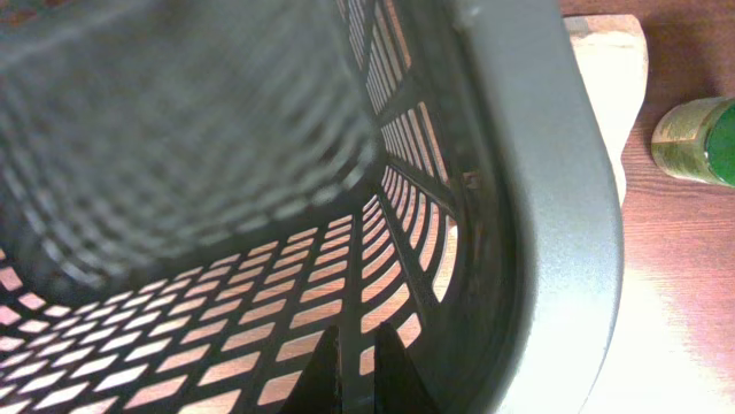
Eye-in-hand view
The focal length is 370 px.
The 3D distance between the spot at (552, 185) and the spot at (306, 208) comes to 11.7 in.
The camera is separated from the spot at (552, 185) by 3.0 in.
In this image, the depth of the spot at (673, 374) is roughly 14.4 in.
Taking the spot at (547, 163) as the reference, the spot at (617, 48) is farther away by 8.6 in.
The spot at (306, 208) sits 14.1 in from the camera.
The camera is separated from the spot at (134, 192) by 14.2 in.
